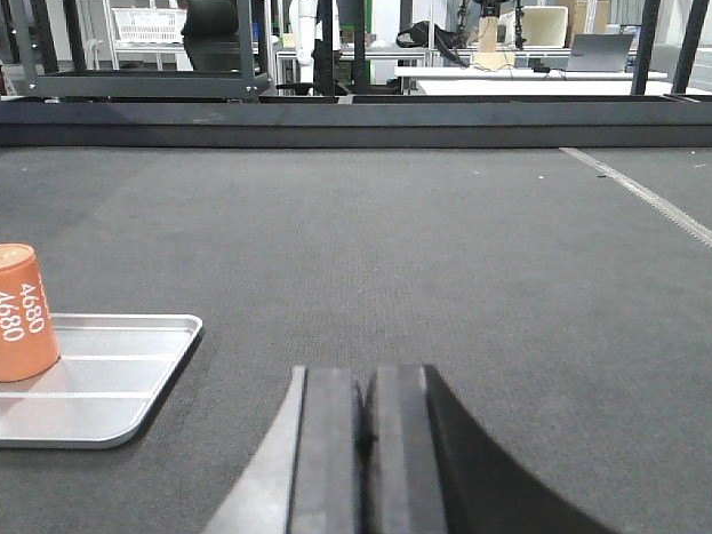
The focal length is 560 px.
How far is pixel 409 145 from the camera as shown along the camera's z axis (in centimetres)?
100.9

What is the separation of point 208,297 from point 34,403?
6.44 inches

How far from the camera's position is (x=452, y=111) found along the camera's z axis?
39.63 inches

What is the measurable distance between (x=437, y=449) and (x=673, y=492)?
0.861ft

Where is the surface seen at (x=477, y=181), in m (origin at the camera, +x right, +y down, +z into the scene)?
(0.176, -0.125, 0.819)

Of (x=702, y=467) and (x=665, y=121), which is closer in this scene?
(x=702, y=467)

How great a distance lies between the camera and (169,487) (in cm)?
29.4

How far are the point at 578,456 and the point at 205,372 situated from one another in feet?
0.779

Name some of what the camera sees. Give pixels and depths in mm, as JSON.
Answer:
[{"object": "tray", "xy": [108, 385], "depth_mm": 370}]

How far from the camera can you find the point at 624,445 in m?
0.319

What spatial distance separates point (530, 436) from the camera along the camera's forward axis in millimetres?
327

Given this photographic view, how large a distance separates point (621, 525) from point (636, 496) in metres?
0.022

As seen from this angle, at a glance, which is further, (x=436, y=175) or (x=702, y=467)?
(x=436, y=175)

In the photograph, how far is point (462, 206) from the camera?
0.713 m

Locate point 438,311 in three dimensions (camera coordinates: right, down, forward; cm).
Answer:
(6.7, 3.6, 46.4)

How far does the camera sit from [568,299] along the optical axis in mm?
483

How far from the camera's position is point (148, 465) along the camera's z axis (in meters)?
0.307
